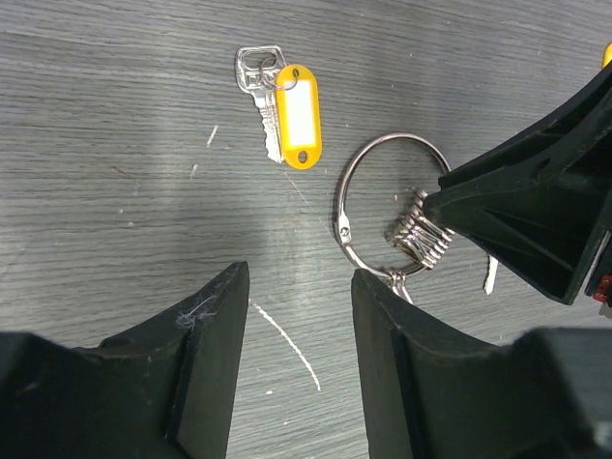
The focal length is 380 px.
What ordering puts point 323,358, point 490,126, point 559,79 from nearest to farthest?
point 323,358 < point 490,126 < point 559,79

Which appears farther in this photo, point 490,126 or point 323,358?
point 490,126

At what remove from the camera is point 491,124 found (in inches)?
9.42

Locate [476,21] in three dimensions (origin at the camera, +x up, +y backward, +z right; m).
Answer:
(0.123, -0.222, 0.100)

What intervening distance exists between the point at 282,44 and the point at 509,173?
115 millimetres

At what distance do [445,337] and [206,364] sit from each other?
5.3 centimetres

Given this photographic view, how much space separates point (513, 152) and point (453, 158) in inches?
2.54

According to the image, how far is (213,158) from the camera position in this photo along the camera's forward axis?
171 millimetres

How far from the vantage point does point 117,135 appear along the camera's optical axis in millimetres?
154

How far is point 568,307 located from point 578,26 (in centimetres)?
21.0

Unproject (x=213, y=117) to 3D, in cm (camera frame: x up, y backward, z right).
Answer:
(5.0, -16.8, -4.1)

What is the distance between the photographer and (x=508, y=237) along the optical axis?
175 mm

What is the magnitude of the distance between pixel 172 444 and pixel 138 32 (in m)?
0.151

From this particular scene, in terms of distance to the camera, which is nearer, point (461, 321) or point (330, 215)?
point (330, 215)

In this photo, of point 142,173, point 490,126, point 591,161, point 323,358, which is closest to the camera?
point 591,161

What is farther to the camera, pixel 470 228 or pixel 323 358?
pixel 323 358

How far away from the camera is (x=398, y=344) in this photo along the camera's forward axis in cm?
7.8

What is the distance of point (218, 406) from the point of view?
0.098m

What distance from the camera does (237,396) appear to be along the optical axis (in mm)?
195

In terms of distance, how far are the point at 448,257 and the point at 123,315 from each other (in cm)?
18.8

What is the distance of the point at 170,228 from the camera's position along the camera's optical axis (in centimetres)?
16.8

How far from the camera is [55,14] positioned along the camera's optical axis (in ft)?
0.458

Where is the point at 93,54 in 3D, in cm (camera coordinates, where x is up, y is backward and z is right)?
(6.8, -14.6, -8.3)
